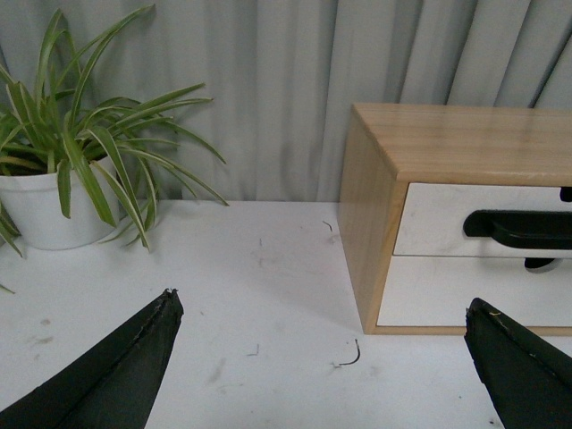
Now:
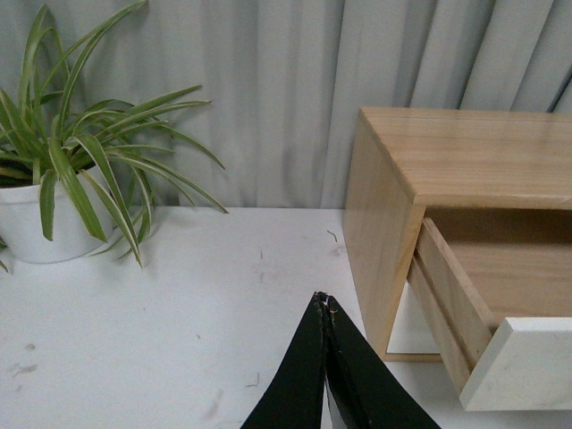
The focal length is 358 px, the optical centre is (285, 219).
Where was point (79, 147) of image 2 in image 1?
[89, 140]
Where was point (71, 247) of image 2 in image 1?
[82, 234]
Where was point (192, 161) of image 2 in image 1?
[195, 156]
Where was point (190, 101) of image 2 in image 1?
[194, 98]
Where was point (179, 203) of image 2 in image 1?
[182, 196]
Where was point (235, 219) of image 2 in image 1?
[235, 211]
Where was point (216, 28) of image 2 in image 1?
[219, 30]
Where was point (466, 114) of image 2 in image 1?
[452, 109]
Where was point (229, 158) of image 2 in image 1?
[230, 153]
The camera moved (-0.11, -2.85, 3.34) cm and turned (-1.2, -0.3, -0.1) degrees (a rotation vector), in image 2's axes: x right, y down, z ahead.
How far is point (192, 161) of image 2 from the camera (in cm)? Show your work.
Same point in image 1: (195, 156)
Lens distortion: small
Without the rotation = (195, 156) rotated by (1.2, 0.3, 0.1) degrees = (197, 148)
Disparity in y = 148 − 161 = -13 px
Pixels from centre = 148 − 219 = -71 px
Depth = (focal length × move down − pixels from centre × move ahead) ÷ disparity = (358 × (-2.85) − (-71) × 3.34) ÷ (-13) = (-1020.3 − (-237.14)) ÷ (-13) = -783.16 ÷ (-13) = 60.2 cm
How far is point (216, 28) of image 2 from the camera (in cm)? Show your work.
Same point in image 1: (219, 30)
Lens distortion: small
Without the rotation = (219, 30) rotated by (1.2, 0.3, 0.1) degrees = (221, 20)
Disparity in y = 20 − 28 = -8 px, too small to triangulate
Depth ≈ 49.3 cm
